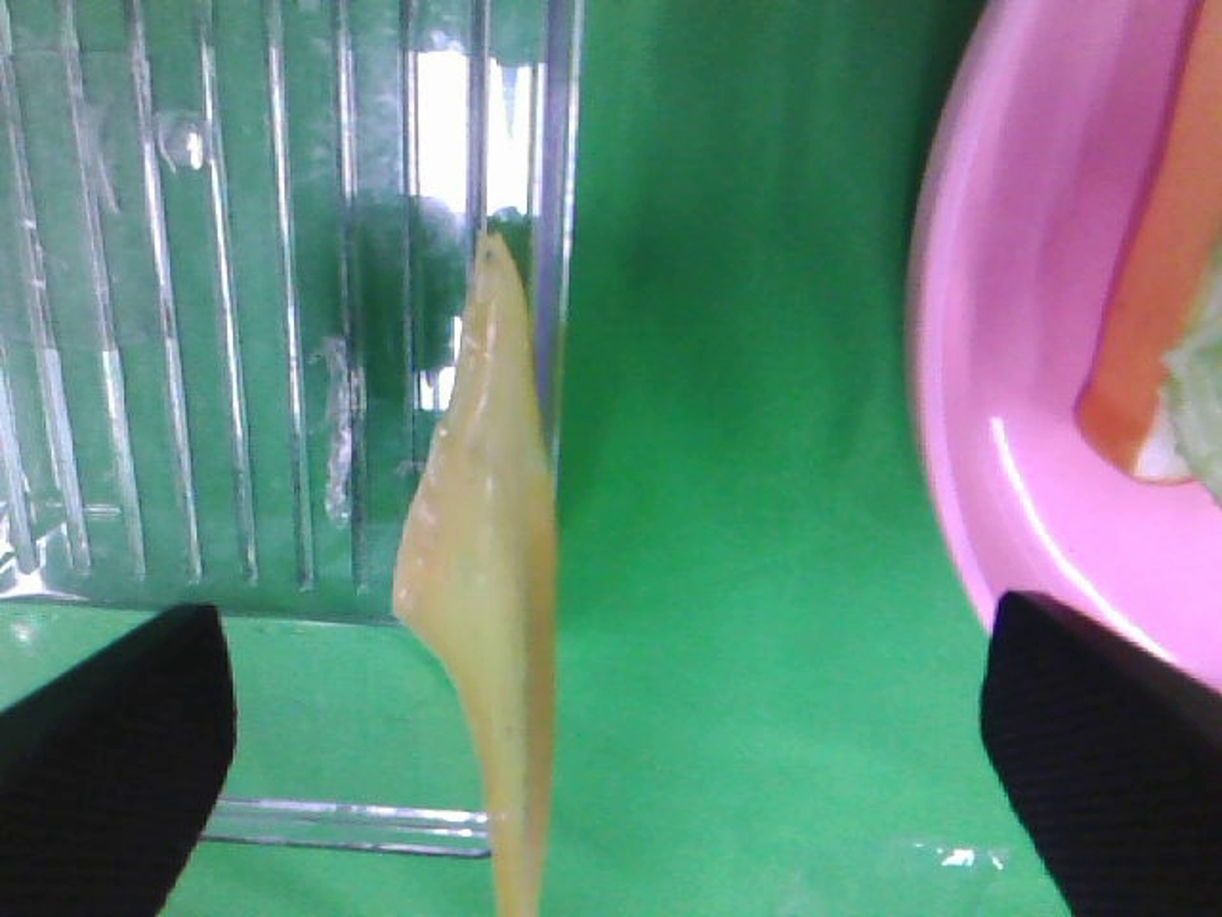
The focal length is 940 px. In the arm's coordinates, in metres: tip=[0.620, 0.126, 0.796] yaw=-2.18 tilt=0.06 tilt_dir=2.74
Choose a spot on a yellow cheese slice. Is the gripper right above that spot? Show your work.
Yellow cheese slice: at (493, 572)
Spot straight below the gripper: (598, 447)
Gap right in the picture ≈ -0.018 m
Gap up in the picture ≈ -0.008 m
Picture right, in the arm's axes = (cos(yaw), sin(yaw)) = (cos(-2.18), sin(-2.18)) = (-0.572, -0.820)
Picture up, in the arm's axes = (-sin(yaw), cos(yaw)) = (0.820, -0.572)
Move = gap right × picture right + gap up × picture up = -0.018 × (-0.572, -0.820) + (-0.008) × (0.820, -0.572) = (0.004, 0.019) m
Target = tip + move = (0.620, 0.126) + (0.004, 0.019) = (0.624, 0.145) m
Length of the move = √(0.004² + 0.019²) = 0.019 m
Lined up (within 0.02 m)? 0.019 < 0.02, so yes
